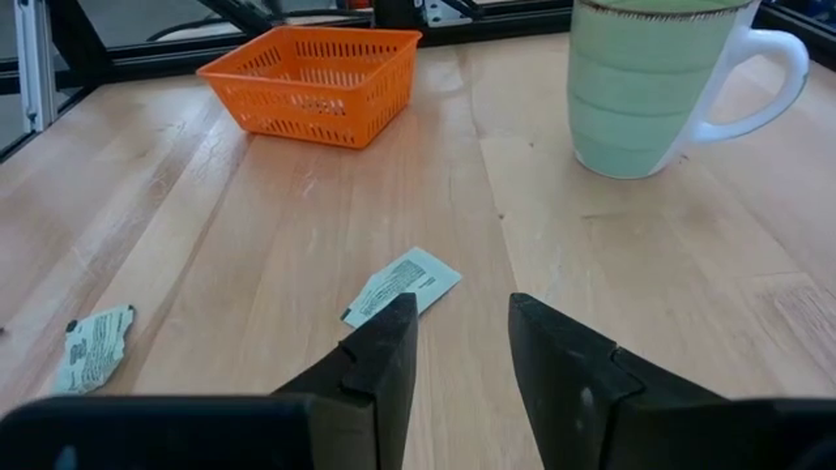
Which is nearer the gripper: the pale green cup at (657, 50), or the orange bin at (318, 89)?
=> the pale green cup
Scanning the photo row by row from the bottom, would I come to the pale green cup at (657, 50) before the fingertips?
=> no
